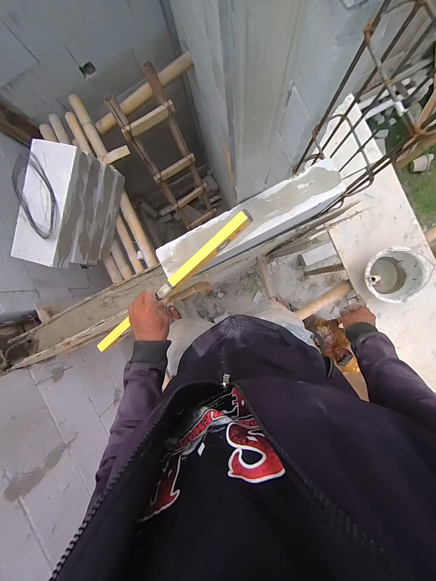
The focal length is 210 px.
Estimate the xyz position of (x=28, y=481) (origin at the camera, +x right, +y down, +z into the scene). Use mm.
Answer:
(-681, 686, 765)

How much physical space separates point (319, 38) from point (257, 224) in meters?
0.366

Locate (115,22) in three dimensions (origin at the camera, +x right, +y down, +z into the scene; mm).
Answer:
(-628, -1649, 1311)

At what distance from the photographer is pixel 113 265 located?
1384 millimetres

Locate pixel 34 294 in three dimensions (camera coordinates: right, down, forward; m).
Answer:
(-0.948, 0.018, 1.103)

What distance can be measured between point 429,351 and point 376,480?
1.399 m

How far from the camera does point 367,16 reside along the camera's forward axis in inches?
14.31

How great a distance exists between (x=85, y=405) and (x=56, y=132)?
5.578 ft

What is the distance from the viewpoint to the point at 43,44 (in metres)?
1.285

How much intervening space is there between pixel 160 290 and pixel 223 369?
0.728 ft

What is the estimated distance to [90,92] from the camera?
1.577 m

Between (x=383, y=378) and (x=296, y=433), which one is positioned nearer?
(x=296, y=433)

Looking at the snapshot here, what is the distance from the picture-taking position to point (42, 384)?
0.952m

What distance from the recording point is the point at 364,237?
3.733 ft

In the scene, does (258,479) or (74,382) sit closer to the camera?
(258,479)

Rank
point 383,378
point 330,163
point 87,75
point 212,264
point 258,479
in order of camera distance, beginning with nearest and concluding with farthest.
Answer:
1. point 258,479
2. point 383,378
3. point 330,163
4. point 212,264
5. point 87,75

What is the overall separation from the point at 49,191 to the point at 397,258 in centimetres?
166.5

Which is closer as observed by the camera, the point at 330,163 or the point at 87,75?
the point at 330,163

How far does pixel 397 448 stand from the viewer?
6.32 inches

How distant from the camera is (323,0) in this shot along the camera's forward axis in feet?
1.232

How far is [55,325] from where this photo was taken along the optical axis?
35.67 inches

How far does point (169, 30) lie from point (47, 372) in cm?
221.4

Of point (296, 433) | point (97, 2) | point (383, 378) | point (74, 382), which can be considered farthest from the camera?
point (97, 2)
